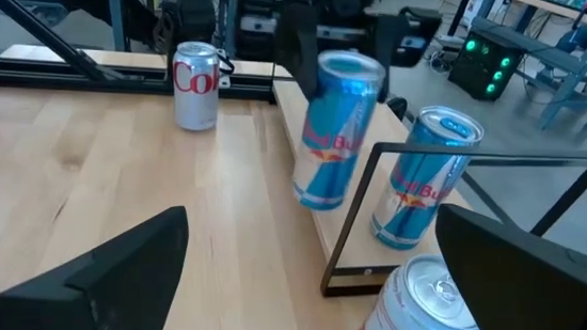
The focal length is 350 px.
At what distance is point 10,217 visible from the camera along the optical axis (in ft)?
1.15

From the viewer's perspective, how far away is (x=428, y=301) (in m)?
0.21

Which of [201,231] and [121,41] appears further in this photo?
[121,41]

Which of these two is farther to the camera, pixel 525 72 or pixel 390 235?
pixel 525 72

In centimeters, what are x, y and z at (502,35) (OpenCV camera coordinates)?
(177.3, -110.0, 304.0)

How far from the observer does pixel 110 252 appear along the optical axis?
0.238 feet

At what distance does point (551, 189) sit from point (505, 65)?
1.25 m

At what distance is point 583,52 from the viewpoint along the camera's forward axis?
2641 millimetres

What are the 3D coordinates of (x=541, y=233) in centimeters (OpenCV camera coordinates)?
(23.2, 6.4, 33.6)

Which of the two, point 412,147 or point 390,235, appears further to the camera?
point 390,235

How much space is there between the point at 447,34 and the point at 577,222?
2.49 meters

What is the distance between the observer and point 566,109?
3269mm

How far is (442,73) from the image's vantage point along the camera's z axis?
3.56 metres

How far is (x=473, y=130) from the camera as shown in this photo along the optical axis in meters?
0.29

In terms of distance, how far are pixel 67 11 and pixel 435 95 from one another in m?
2.78

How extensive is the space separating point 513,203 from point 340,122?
2.08m

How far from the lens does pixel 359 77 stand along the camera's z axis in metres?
0.26
